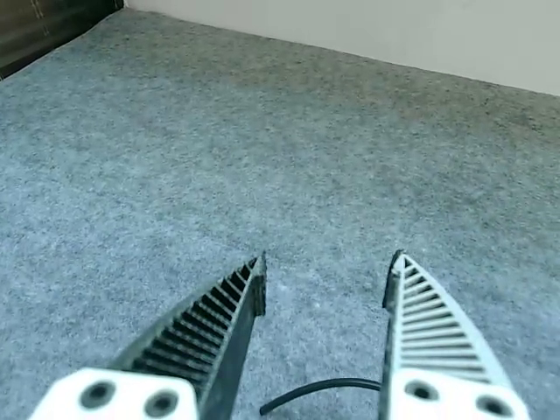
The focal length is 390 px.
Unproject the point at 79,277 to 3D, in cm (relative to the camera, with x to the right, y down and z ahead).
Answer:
(-12.9, 4.4, 25.3)

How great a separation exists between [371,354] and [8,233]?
0.26 meters

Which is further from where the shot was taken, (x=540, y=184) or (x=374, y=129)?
(x=374, y=129)

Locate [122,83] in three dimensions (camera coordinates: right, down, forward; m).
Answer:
(-0.170, -0.134, 0.424)

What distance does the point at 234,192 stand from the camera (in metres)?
0.31

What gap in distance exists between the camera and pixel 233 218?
294mm

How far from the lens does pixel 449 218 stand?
30.4cm

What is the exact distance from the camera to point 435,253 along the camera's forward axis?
10.99 inches

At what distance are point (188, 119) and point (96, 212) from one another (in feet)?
0.44

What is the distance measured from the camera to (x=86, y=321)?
0.23m

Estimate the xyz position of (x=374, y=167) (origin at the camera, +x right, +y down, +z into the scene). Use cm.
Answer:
(8.1, -3.6, 34.2)

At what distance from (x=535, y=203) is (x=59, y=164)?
0.39 metres

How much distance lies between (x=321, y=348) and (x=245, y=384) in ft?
0.15

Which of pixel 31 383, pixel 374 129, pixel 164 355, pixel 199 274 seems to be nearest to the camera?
pixel 164 355

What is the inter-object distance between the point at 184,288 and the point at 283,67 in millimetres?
310

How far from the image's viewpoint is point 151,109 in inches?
15.36

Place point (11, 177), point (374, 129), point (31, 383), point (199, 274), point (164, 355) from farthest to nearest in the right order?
point (374, 129), point (11, 177), point (199, 274), point (31, 383), point (164, 355)

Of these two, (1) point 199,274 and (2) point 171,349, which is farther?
(1) point 199,274

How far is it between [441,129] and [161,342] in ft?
1.20

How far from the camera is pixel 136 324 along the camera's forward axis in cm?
23.2

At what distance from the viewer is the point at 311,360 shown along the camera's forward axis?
0.724 ft

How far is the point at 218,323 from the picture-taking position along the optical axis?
0.10 m

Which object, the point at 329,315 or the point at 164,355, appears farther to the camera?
the point at 329,315
